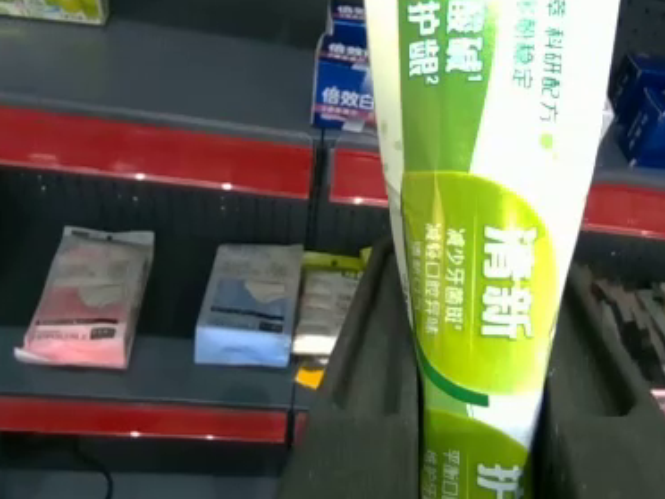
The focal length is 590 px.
(1) Estimate the camera's range to the surface at (43, 217).
A: 2.014m B: 0.202m C: 0.936m D: 0.435m
Solution: C
(2) Checking: how far is the surface at (92, 376) from my camera right now?
A: 0.542m B: 0.770m C: 0.382m D: 0.269m
Solution: B
(3) distance camera the surface at (227, 165)
A: 0.449m B: 0.853m
Solution: A
(4) Please determine whether the surface at (240, 474) is closer to the camera than the surface at (211, 306).
A: No B: Yes
Solution: A
